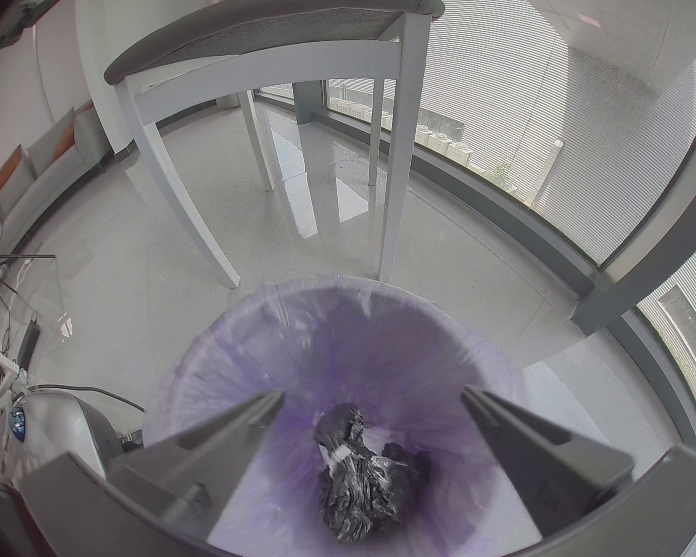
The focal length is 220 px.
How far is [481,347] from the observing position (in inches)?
5.03

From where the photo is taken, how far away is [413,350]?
152 millimetres

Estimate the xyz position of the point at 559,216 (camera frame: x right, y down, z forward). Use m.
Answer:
(0.534, -0.163, 0.402)

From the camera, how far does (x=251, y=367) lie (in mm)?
170

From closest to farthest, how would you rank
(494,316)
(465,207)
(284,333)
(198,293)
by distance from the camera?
(284,333) < (494,316) < (198,293) < (465,207)

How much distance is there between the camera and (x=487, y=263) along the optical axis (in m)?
0.46

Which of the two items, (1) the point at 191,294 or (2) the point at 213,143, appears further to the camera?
(2) the point at 213,143

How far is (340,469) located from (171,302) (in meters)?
0.53

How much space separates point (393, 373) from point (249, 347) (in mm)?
119

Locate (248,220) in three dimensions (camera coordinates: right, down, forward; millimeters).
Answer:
(-279, -160, 588)

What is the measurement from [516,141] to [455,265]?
378 mm

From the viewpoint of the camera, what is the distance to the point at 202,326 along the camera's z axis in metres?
0.41

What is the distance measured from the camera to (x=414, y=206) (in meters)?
0.59

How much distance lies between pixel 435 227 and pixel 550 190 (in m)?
0.32

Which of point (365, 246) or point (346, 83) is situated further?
point (346, 83)

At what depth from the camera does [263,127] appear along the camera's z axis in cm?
110.6

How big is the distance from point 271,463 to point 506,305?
47.5 centimetres

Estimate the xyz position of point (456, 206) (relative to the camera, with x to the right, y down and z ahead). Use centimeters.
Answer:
(31.3, -21.2, 58.1)

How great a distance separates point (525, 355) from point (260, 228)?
678 millimetres

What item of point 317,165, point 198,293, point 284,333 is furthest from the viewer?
point 317,165

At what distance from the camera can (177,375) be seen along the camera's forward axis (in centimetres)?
12.6

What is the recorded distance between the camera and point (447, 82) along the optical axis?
1.551 ft

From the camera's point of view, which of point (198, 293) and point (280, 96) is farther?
point (280, 96)
